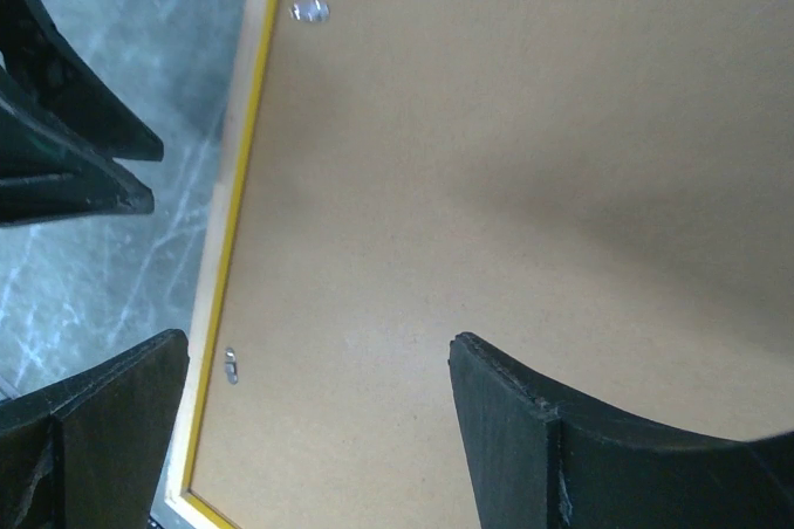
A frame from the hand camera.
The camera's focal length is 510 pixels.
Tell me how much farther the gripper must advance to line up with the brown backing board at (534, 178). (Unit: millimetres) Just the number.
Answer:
94
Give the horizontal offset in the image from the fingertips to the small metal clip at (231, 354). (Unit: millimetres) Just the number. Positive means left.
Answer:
+63
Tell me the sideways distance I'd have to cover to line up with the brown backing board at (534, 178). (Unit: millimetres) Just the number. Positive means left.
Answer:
-91
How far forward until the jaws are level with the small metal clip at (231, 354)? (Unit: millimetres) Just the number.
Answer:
90
